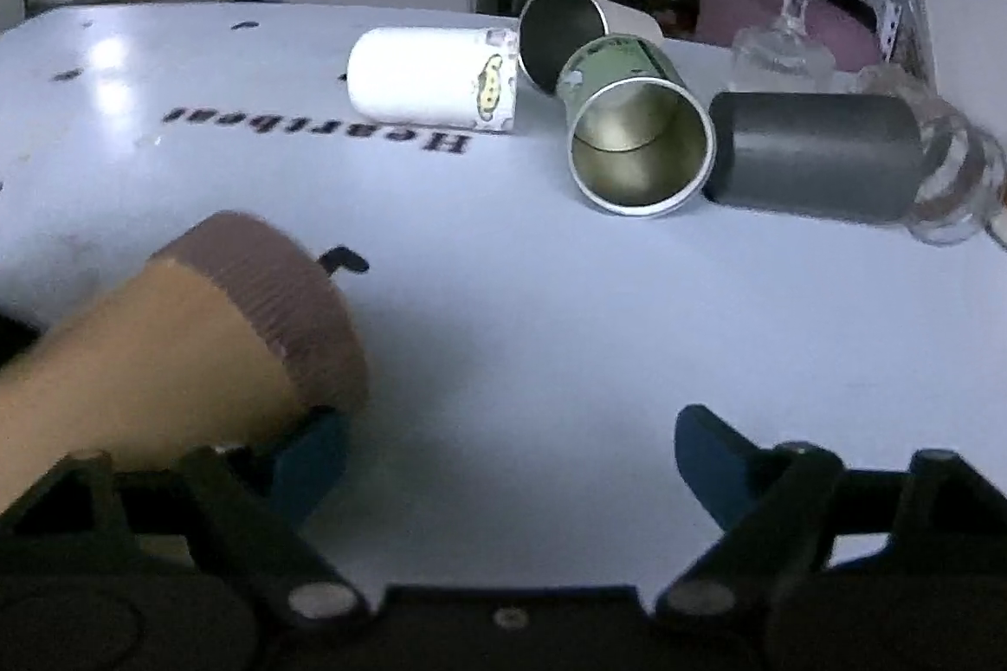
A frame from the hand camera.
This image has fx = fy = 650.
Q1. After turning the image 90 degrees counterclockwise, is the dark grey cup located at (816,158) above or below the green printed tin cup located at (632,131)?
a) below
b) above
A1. b

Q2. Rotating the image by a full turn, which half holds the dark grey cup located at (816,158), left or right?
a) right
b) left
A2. a

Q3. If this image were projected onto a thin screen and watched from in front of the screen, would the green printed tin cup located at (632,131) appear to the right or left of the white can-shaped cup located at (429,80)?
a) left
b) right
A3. b

